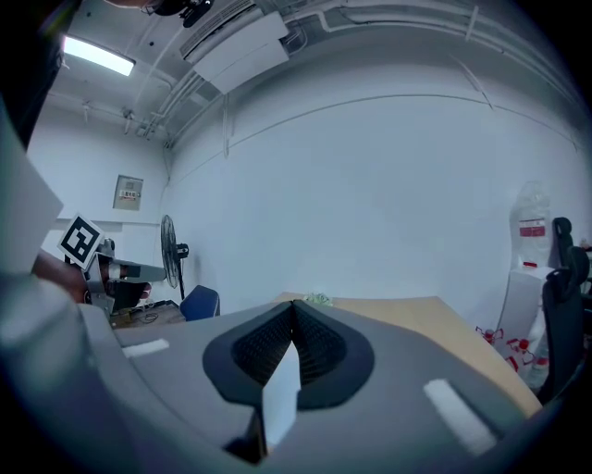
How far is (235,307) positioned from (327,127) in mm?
1798

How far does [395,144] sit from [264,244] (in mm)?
1204

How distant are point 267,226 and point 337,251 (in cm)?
55.7

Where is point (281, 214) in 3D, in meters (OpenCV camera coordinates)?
(-0.105, -0.161, 1.040)

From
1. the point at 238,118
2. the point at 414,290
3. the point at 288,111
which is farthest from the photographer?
the point at 238,118

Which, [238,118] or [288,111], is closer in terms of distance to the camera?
[288,111]

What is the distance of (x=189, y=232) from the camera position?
1.574 m

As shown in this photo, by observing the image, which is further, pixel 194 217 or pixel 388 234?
pixel 194 217

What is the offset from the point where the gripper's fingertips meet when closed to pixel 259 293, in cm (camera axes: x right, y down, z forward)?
(-29.7, 42.8, 100.1)

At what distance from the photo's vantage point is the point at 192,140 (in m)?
1.690

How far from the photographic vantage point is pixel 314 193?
947 millimetres

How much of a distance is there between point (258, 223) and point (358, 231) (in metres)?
0.757

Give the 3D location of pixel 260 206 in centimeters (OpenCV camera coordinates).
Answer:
(-29.0, -23.7, 112.0)

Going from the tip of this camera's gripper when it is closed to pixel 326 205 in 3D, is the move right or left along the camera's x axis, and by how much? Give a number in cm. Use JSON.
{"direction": "right", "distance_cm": 21.5}

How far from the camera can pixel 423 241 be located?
653 millimetres

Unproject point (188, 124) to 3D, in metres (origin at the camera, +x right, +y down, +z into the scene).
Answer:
(-1.910, -1.979, 1.719)

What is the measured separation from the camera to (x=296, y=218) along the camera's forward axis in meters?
0.991

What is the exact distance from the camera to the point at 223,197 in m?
1.313

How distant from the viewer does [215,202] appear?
4.460ft

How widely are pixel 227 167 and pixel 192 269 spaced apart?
4.333 feet

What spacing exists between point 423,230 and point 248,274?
4.318 ft

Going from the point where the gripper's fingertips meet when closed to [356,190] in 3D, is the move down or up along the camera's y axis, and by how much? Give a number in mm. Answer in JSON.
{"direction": "up", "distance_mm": 344}

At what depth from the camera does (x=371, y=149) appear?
2.600 feet

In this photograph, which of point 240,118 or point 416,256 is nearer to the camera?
point 416,256

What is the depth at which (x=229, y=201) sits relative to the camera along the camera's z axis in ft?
4.164

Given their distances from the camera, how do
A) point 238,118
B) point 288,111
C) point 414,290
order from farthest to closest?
point 238,118, point 288,111, point 414,290

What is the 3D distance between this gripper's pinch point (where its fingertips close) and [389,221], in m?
0.865
